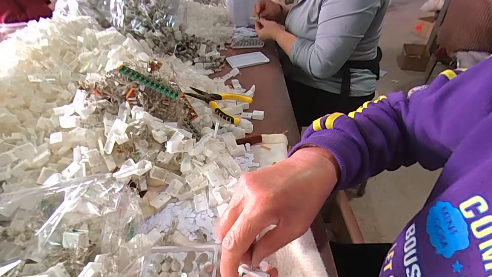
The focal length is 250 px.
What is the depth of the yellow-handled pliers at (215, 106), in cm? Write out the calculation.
Edges: (184, 92), (240, 122)
True size parallel to the image plane: about 15.1 cm
Size in pixels = sqrt((240 - 184)^2 + (122 - 92)^2) = 64 px
Depth = focal length * true size / size in pixels = 250 * 15.1 / 64 = 59.0 cm
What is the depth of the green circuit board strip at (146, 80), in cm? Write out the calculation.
Edges: (117, 67), (181, 97)
True size parallel to the image plane: about 13.3 cm
Size in pixels = sqrt((181 - 117)^2 + (97 - 67)^2) = 71 px
Depth = focal length * true size / size in pixels = 250 * 13.3 / 71 = 46.8 cm
